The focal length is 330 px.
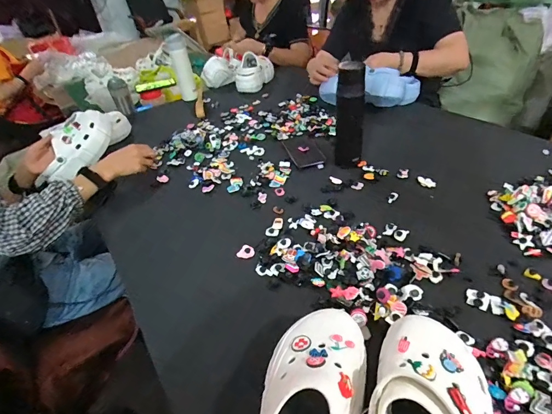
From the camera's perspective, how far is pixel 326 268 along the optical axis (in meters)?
0.567

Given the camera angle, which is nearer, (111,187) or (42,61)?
(111,187)

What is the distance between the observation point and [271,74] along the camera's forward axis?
53.10 inches

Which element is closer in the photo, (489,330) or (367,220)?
(489,330)

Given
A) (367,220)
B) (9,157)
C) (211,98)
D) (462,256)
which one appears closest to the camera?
(462,256)

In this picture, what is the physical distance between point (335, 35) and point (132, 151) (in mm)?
873

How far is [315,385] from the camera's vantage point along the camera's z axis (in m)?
0.316

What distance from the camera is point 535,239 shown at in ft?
1.835

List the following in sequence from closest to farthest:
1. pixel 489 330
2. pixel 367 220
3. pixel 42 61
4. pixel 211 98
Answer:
pixel 489 330
pixel 367 220
pixel 211 98
pixel 42 61

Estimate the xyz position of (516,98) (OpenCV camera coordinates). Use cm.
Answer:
(144.2, -65.1, 195.2)

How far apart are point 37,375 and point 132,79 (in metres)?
1.498

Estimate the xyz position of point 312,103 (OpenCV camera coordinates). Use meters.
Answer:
(0.127, -0.360, 1.137)

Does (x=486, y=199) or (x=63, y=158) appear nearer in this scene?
(x=486, y=199)

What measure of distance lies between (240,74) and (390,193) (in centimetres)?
80.7

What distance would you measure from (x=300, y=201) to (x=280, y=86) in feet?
2.371

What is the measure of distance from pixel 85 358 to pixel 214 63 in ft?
3.697

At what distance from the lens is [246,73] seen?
4.104 ft

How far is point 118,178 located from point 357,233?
0.583m

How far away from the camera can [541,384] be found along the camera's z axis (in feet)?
1.270

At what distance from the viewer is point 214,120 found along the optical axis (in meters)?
1.096

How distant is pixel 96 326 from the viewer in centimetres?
93.7

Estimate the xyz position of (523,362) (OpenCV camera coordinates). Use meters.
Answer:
(0.312, 0.196, 0.410)

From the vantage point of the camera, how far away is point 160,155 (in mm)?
948
